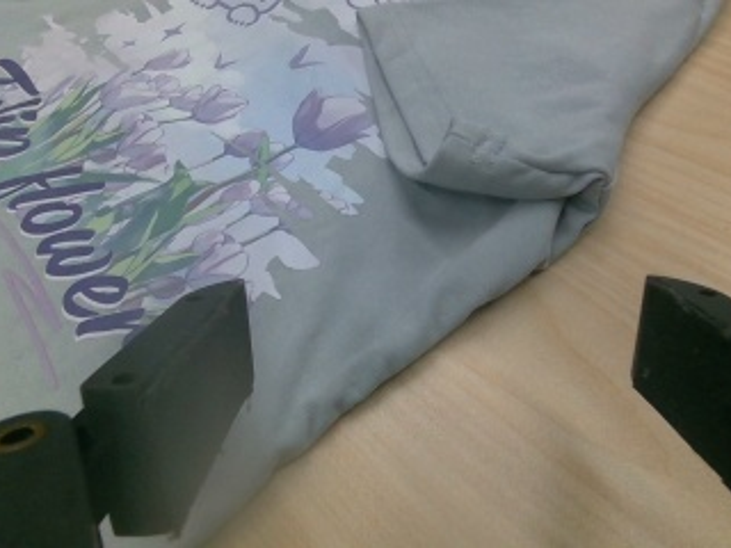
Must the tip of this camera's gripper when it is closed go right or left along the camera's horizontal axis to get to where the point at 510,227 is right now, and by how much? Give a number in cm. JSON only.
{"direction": "right", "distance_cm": 2.8}

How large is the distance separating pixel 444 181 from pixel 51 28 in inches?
9.72

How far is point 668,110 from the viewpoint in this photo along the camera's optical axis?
194mm

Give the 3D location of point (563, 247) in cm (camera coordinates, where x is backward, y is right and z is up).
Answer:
(-15.5, 6.3, 0.8)

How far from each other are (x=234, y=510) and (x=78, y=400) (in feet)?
0.19

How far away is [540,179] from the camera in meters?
0.14

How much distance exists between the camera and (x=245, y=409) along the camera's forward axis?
0.14 m

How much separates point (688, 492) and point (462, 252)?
0.09 meters

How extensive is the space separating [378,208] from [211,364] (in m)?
0.10

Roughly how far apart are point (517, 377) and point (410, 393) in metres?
0.03

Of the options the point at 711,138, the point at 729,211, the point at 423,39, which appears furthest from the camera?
the point at 423,39

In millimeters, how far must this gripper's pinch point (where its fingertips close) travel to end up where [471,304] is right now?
34

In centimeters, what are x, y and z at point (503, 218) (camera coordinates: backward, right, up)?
(-15.4, 4.4, 1.8)

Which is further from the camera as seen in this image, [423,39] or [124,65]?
[124,65]

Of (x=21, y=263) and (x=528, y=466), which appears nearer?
(x=528, y=466)

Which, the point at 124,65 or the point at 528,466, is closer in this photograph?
the point at 528,466

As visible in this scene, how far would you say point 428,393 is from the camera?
13.6cm

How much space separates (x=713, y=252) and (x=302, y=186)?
142 mm

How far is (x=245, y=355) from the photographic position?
0.300 ft

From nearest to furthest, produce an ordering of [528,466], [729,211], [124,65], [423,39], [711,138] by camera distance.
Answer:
[528,466]
[729,211]
[711,138]
[423,39]
[124,65]

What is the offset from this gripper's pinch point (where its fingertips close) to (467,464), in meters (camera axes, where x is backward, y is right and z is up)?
(-0.013, 0.009, -0.042)

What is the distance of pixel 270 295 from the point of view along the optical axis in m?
0.16

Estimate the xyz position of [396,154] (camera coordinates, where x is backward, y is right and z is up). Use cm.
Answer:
(-18.2, 1.2, 4.4)

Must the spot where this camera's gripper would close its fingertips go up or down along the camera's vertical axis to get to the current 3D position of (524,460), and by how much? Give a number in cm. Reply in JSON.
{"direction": "down", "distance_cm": 4.1}

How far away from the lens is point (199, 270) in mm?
168

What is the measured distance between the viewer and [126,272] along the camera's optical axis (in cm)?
17.0

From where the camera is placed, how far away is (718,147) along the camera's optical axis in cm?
17.9
